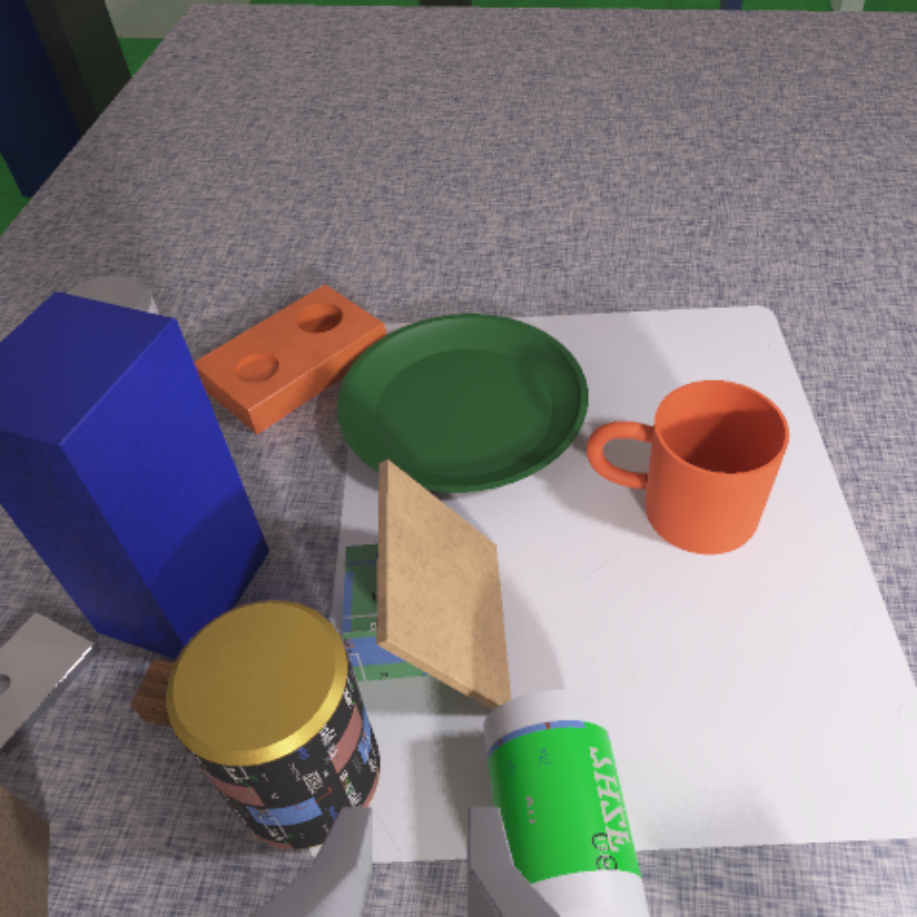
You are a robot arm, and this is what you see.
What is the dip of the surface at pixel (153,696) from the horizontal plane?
1°
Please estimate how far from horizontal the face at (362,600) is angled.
0°
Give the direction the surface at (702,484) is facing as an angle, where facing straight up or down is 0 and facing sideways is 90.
89°
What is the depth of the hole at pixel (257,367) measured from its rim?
0.2 in
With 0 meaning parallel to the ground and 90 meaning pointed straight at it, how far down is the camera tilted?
49°
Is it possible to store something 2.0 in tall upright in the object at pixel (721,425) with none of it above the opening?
yes
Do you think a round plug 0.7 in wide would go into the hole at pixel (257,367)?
yes
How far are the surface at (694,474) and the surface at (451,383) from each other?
8.4 in
